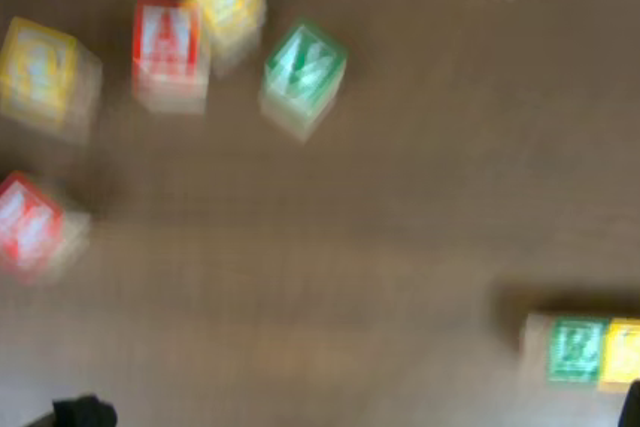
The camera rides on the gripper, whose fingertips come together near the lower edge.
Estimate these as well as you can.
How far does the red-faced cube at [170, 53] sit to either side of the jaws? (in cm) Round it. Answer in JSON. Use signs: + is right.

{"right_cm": -9}

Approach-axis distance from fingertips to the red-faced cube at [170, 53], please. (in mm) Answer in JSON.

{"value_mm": 177}

